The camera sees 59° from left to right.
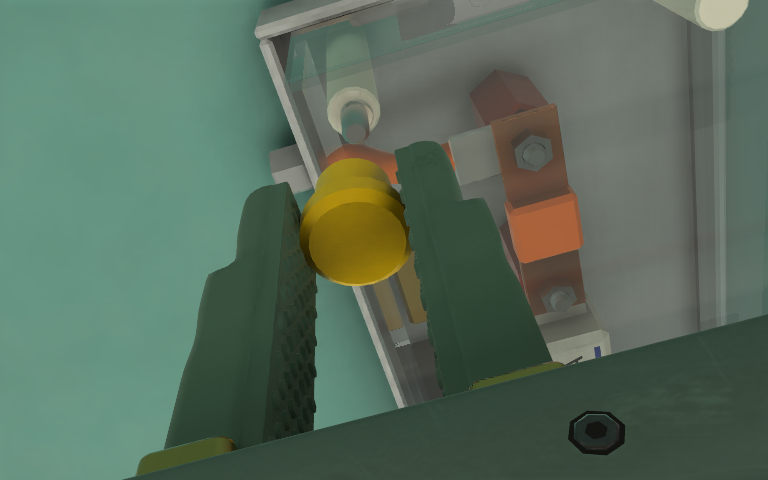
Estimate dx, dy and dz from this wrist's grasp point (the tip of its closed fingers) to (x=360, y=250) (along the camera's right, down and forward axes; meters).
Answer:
(0.002, 0.011, -0.013)

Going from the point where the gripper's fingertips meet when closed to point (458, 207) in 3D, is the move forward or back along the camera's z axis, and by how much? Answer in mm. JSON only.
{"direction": "back", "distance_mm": 35}

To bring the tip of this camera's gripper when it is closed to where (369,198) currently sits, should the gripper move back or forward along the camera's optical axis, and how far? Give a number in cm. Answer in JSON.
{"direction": "back", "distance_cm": 1.8}

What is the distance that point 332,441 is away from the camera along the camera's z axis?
66 mm

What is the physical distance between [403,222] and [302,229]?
0.068 ft

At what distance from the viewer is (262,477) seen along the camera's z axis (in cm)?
6.4

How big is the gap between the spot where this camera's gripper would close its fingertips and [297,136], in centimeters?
12.2

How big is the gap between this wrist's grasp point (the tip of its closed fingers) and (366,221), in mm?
17

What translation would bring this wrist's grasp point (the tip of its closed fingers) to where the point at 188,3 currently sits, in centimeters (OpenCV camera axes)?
(-6.9, -8.3, 11.1)

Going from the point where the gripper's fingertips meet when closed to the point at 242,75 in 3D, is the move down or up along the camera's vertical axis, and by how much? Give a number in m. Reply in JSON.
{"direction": "up", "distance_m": 0.060}

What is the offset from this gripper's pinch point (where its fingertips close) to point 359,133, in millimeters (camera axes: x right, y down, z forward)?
(0, -21, 37)

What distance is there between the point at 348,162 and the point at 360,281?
2.7cm

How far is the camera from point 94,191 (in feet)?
0.993

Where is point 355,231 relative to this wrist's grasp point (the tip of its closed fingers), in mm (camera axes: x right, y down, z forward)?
(1, 7, -15)

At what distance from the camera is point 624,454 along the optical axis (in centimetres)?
5.6

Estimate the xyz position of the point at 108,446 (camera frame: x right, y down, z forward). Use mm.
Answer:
(-158, 118, 388)

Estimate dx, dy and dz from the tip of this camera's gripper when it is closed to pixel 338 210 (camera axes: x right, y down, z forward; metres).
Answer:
(-0.002, 0.003, -0.018)

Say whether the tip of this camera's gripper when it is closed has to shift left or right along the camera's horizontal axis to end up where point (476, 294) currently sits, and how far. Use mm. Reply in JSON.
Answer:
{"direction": "right", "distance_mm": 20}

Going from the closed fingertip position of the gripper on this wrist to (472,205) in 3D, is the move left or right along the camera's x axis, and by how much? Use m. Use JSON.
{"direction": "right", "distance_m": 0.022}
